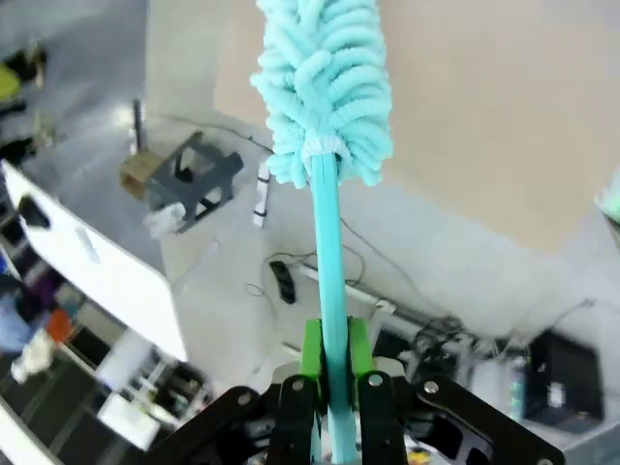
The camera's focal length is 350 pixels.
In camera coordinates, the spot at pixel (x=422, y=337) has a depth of 1.8 metres.
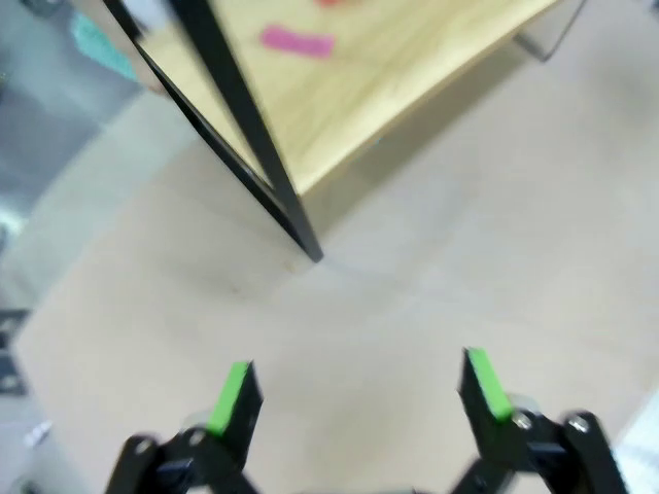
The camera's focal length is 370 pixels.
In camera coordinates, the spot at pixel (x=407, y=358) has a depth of 0.3 metres.
